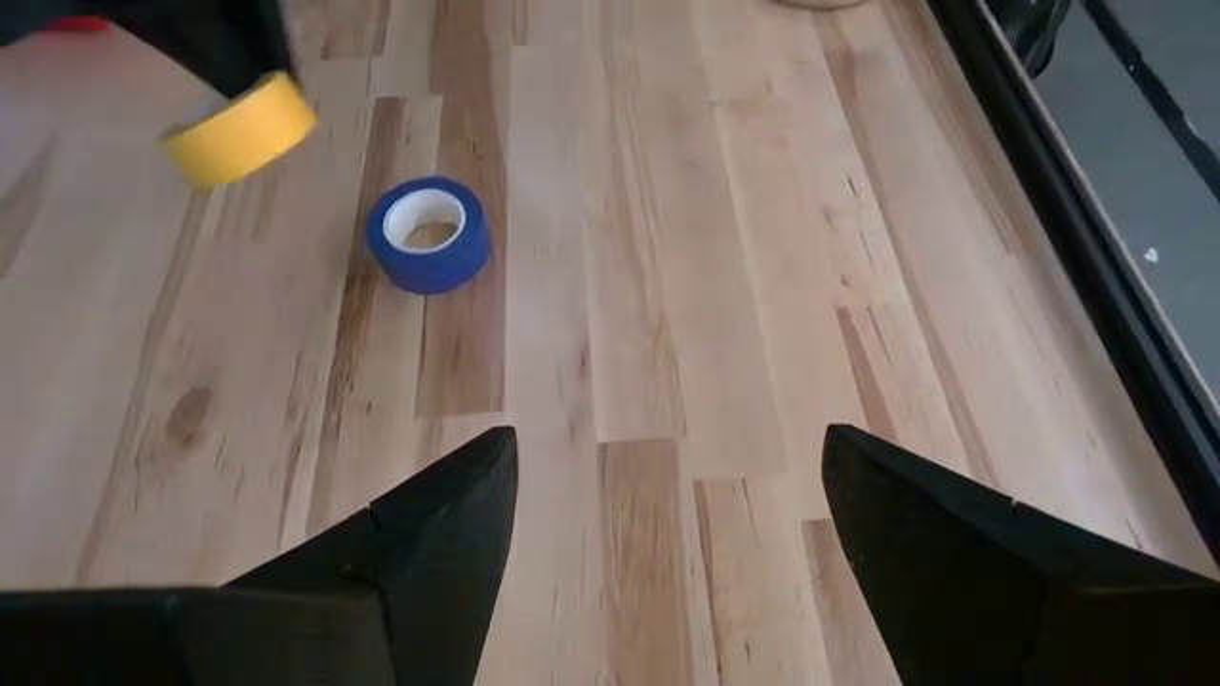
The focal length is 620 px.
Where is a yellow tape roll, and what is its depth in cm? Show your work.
Pixel: (243, 136)
Edges: (182, 169), (304, 98)
Apparent span = √((304 - 182)² + (169 - 98)²) = 141 px
Actual span ≈ 6.2 cm
Distance from the camera = focal length × actual span / apparent span = 620 × 6.2 / 141 = 27.3 cm
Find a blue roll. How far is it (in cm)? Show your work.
Pixel: (429, 269)
Edges: (403, 183), (455, 287)
Apparent span = √((455 - 403)² + (287 - 183)²) = 116 px
Actual span ≈ 6.6 cm
Distance from the camera = focal length × actual span / apparent span = 620 × 6.6 / 116 = 35.3 cm
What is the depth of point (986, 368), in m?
0.32
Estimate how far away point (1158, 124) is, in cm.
164.4
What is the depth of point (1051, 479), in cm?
29.4
